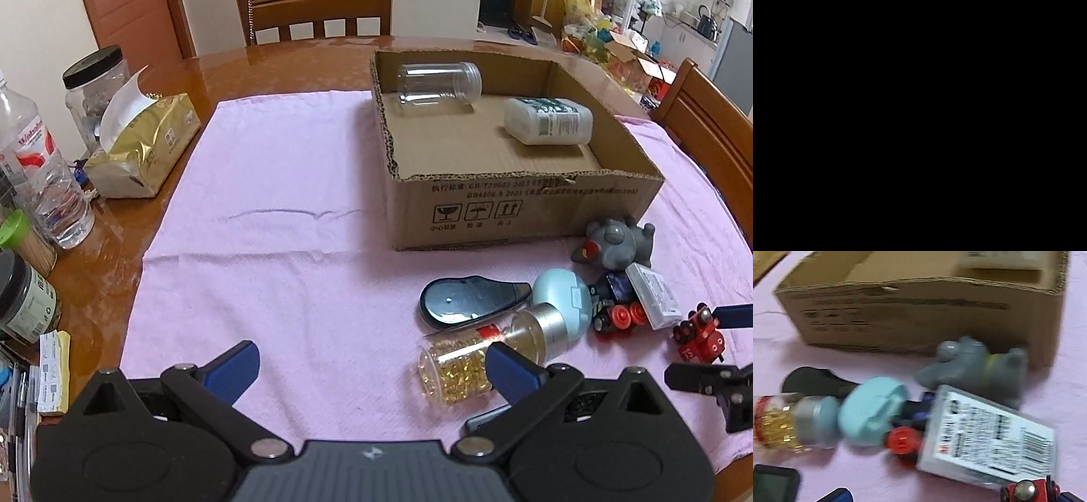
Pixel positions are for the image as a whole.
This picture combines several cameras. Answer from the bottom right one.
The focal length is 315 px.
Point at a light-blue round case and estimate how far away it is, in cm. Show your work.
Position in the image: (873, 412)
Edges: (850, 444), (889, 377)
Span in pixels = √((889 − 850)² + (444 − 377)²) = 78 px
True span ≈ 5.8 cm
Distance = focal length × true span ÷ span in pixels = 315 × 5.8 ÷ 78 = 23.4 cm
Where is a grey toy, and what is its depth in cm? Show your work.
Position in the image: (974, 368)
Edges: (935, 360), (1025, 380)
Span in pixels = √((1025 − 935)² + (380 − 360)²) = 92 px
True span ≈ 6.1 cm
Distance = focal length × true span ÷ span in pixels = 315 × 6.1 ÷ 92 = 20.9 cm
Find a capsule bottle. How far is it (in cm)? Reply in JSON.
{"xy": [789, 423], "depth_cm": 20.2}
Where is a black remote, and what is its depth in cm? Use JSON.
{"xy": [770, 494], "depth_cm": 20.7}
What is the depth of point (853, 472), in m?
0.218
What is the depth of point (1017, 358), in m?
0.194
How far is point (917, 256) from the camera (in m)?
0.340
